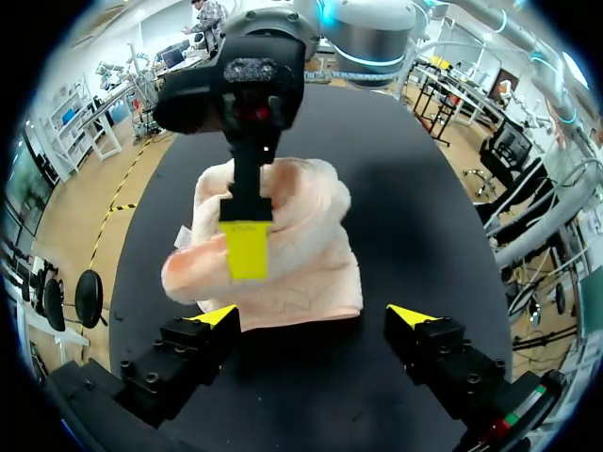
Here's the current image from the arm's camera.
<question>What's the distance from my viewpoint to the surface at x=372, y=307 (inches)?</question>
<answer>~8.5 in</answer>
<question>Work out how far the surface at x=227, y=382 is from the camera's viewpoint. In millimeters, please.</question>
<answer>~159 mm</answer>
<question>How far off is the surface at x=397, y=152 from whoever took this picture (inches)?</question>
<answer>~14.7 in</answer>
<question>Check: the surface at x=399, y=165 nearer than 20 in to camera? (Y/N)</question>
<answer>Y</answer>
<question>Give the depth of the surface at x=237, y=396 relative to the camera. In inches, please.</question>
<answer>~6.0 in</answer>
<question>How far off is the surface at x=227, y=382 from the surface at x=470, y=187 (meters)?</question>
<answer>~2.351 m</answer>
